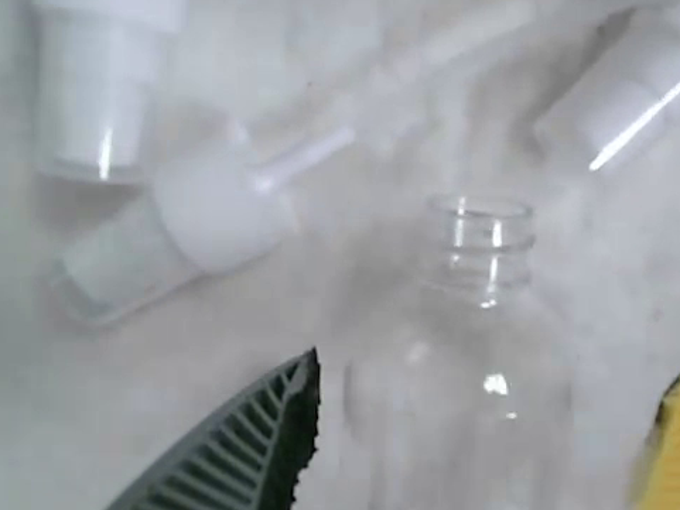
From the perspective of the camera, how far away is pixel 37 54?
0.410ft

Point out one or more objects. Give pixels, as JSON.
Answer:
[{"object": "clear bottle", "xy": [475, 404]}]

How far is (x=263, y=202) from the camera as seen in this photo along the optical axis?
0.116 m

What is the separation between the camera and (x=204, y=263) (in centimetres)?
12.0

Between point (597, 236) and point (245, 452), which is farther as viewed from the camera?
point (597, 236)

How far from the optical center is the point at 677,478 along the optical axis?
0.092 meters

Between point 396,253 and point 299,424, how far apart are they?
0.136 feet

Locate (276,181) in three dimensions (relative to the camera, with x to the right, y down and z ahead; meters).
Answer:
(-0.012, -0.014, 0.121)

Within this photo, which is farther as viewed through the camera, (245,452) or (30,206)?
(30,206)

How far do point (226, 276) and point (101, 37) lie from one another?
51 millimetres

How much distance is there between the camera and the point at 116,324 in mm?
138

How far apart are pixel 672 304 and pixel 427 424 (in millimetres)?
60

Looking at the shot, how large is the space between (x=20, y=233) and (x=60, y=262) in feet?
0.035

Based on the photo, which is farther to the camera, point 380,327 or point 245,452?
point 380,327

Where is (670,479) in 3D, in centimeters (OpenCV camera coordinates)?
(4.9, 3.3, 9.2)

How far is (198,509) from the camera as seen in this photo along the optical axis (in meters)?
0.090

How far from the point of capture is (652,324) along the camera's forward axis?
0.447 ft

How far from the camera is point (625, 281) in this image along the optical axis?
0.134 m
